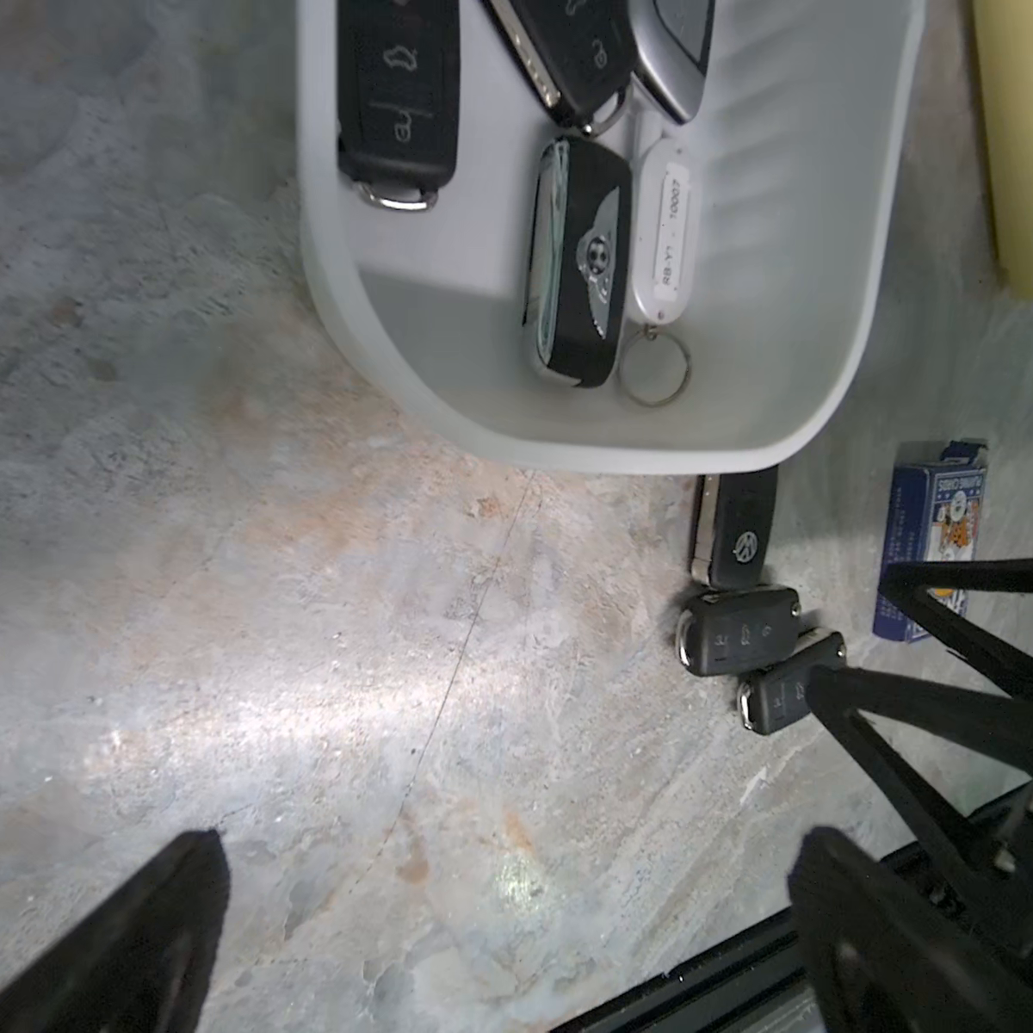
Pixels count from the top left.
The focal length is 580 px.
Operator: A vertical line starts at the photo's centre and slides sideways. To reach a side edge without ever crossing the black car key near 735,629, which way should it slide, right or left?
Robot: left
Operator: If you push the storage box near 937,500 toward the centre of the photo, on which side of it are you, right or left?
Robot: right
